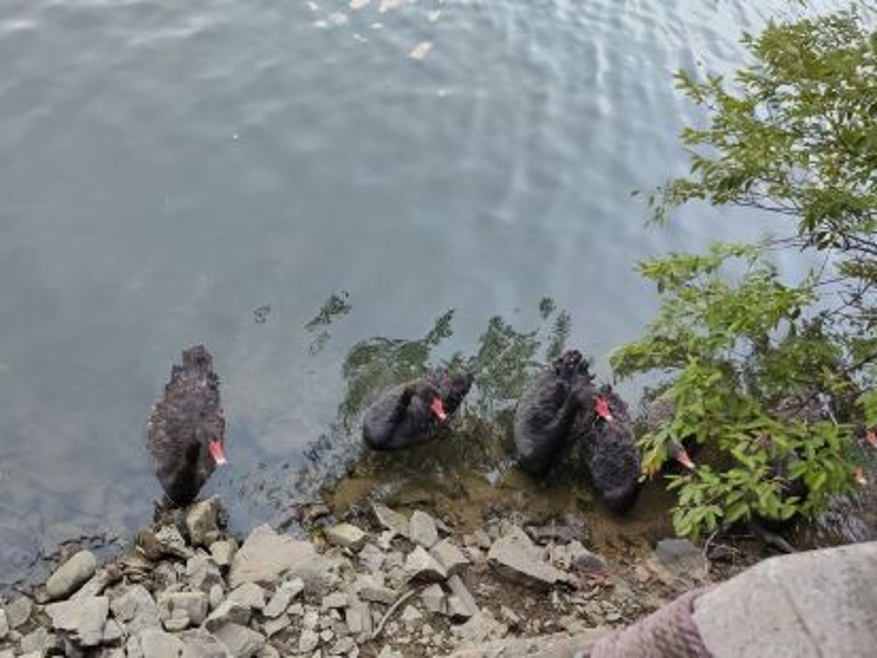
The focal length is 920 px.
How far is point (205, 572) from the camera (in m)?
7.133
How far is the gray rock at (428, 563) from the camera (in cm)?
726.2
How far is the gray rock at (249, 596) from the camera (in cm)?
677.1
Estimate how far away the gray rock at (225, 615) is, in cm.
652.3
